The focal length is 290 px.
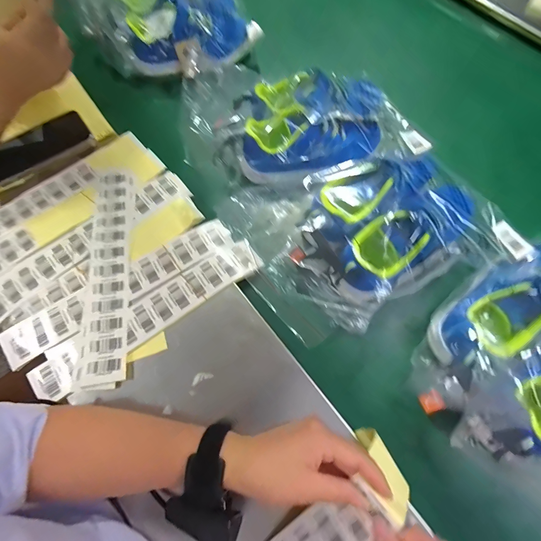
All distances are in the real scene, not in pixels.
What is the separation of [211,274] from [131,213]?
0.161m

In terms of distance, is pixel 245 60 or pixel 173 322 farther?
pixel 245 60

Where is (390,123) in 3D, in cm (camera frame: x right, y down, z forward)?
(18.3, -22.5, 44.6)

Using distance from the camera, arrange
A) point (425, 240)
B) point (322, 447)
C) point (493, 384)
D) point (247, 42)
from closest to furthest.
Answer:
point (322, 447), point (493, 384), point (425, 240), point (247, 42)

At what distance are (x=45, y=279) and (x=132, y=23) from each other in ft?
1.447

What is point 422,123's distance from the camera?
3.421ft

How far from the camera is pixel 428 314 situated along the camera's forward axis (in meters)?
0.408

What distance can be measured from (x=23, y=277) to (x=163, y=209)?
8.02 inches

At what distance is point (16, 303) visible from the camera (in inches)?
15.07

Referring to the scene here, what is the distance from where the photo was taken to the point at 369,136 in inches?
16.86

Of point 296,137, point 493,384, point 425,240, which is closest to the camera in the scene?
point 493,384

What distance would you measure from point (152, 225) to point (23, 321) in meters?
0.202

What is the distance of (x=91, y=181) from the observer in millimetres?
450

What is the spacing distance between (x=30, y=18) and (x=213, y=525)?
0.633m

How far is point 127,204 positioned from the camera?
435 millimetres

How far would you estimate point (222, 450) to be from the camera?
0.898 ft

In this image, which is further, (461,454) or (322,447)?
(461,454)

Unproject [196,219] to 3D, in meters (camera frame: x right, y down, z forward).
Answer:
(-0.107, -0.073, 0.421)

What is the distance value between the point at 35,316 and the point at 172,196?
240 mm

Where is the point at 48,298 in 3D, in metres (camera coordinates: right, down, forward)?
(-0.294, 0.037, 0.386)

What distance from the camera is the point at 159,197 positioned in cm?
43.7

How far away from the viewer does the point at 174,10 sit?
1.715 ft

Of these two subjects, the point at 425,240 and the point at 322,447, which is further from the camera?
the point at 425,240
